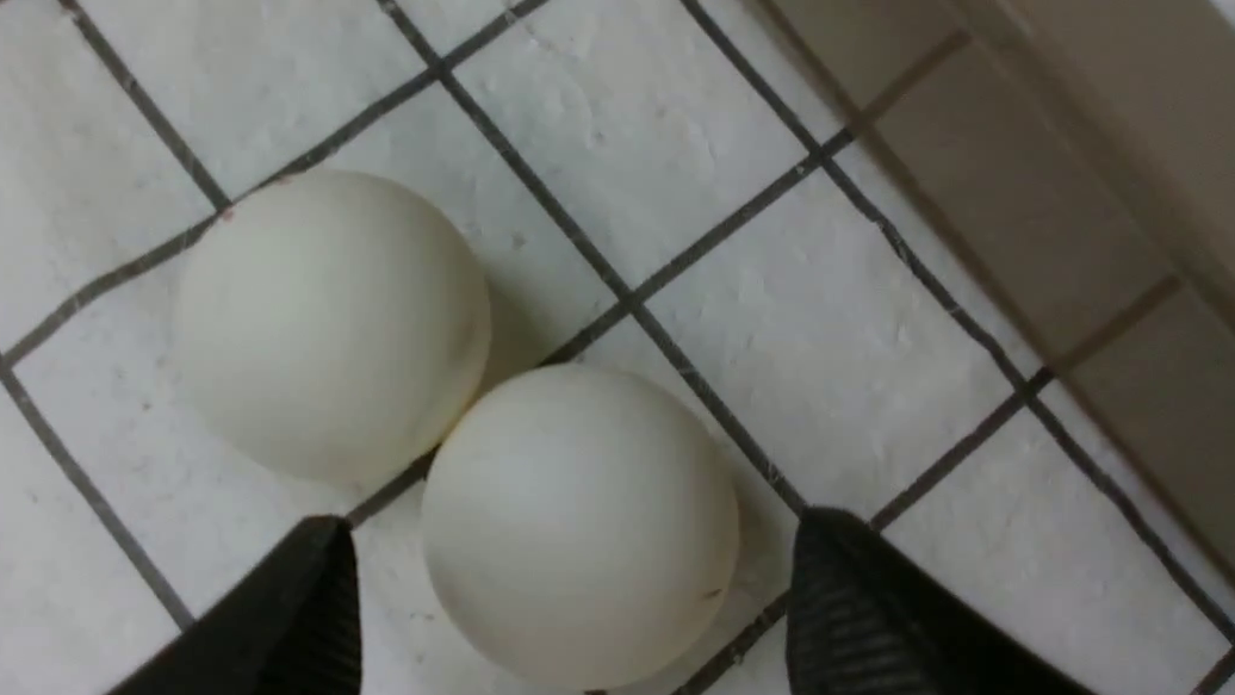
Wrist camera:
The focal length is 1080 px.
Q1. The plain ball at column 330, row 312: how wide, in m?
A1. About 0.04 m.

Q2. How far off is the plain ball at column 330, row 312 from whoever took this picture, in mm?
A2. About 123 mm.

